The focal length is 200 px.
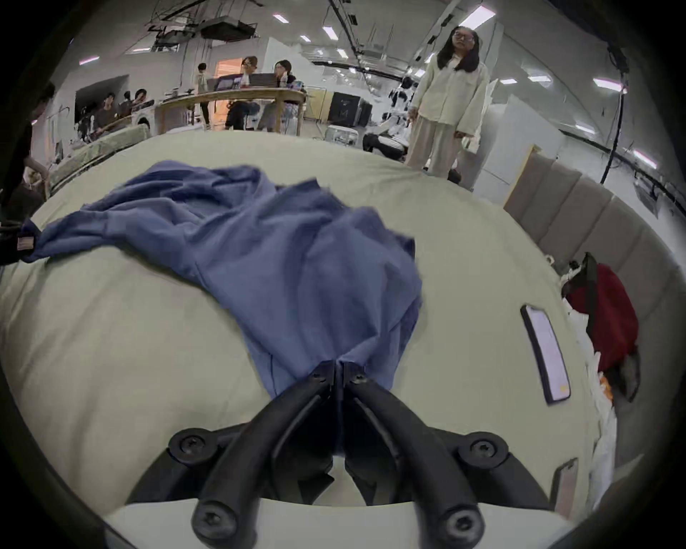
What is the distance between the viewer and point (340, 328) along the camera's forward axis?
13.6cm

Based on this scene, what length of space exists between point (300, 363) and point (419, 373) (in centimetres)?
9.3

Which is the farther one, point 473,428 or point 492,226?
point 492,226

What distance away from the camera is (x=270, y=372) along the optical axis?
0.363ft

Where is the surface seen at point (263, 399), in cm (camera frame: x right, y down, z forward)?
(-5.0, 7.8, 10.6)

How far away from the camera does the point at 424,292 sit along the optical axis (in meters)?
0.209

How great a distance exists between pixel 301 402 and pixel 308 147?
2.303ft

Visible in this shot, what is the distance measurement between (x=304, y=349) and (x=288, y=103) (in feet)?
8.641

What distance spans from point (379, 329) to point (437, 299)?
110 millimetres

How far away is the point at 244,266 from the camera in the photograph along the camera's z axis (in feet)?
0.472

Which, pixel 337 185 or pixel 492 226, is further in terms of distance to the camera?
pixel 492 226

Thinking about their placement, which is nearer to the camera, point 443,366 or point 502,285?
point 443,366

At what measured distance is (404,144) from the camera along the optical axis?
115.77 inches

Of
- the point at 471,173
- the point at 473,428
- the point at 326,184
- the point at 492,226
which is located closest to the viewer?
the point at 473,428

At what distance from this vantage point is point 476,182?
85.77 inches

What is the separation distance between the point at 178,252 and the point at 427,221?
374 mm

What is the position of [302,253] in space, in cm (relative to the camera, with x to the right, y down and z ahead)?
(-3.4, -1.7, 16.4)

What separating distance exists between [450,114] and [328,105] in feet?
22.191

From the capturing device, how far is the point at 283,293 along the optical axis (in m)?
0.140

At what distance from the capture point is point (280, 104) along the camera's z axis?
1.203 meters

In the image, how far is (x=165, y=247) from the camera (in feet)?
0.429

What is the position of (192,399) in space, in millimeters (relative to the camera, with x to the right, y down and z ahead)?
(-96, 79, 90)

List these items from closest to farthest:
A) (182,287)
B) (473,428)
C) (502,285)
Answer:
(473,428) → (182,287) → (502,285)
